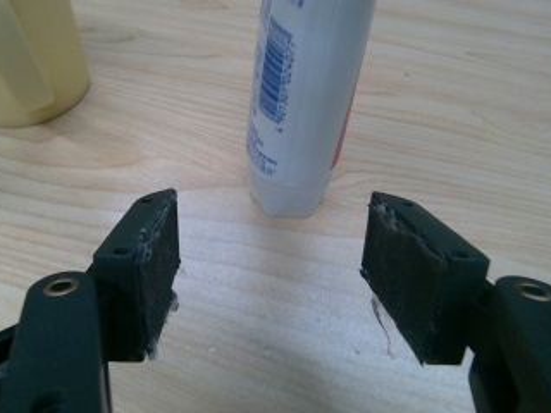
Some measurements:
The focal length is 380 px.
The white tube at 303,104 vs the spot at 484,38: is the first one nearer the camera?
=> yes
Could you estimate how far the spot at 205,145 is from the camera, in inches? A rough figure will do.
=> It's roughly 8 inches from the lens.
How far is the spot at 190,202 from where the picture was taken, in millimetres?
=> Roughly 176 millimetres from the viewpoint.
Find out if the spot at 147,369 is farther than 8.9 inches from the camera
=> no
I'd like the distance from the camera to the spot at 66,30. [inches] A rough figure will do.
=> 7 inches.
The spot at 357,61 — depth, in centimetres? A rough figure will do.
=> That's 12 centimetres.
